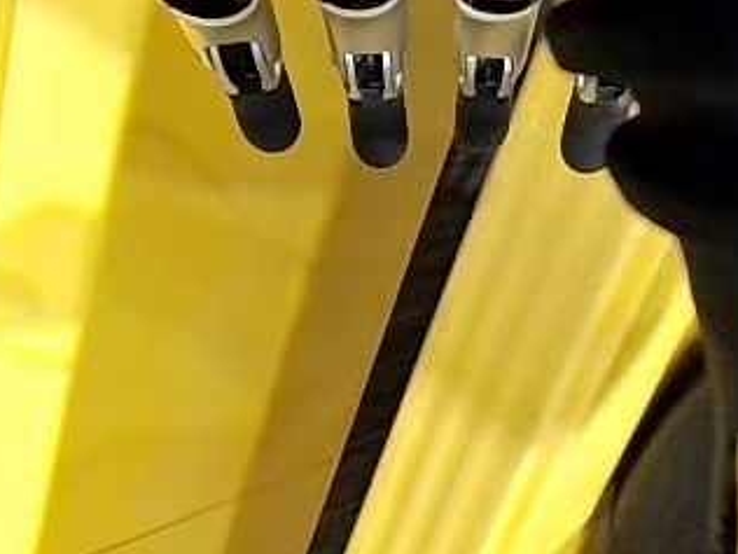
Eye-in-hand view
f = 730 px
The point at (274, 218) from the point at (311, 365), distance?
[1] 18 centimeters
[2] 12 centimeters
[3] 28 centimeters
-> 1
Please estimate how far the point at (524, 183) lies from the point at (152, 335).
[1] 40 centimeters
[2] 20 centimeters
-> 1
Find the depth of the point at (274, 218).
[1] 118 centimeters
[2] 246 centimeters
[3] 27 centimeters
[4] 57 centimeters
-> 4
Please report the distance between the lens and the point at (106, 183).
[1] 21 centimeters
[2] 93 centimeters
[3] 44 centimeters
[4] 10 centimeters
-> 3
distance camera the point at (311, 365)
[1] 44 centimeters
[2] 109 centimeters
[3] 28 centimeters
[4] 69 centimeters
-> 4
